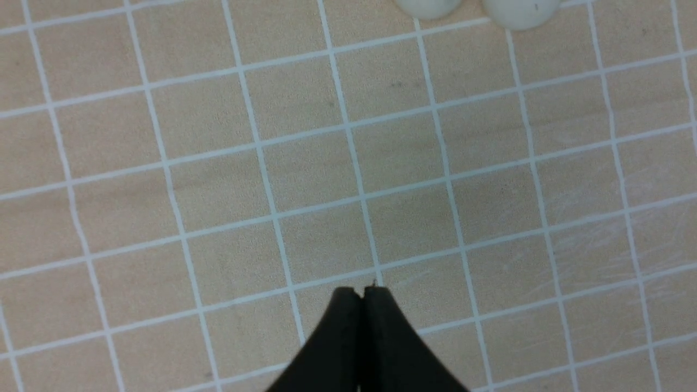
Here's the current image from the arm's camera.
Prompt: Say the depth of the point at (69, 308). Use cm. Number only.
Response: 25.0

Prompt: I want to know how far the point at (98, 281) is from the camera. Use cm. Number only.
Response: 25.1

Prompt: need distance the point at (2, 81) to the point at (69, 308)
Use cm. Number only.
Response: 11.8

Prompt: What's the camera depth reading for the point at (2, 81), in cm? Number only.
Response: 24.4

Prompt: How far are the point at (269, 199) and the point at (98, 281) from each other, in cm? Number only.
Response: 9.5

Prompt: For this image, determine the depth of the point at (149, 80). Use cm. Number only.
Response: 25.0

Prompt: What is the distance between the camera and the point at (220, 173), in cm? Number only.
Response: 25.6

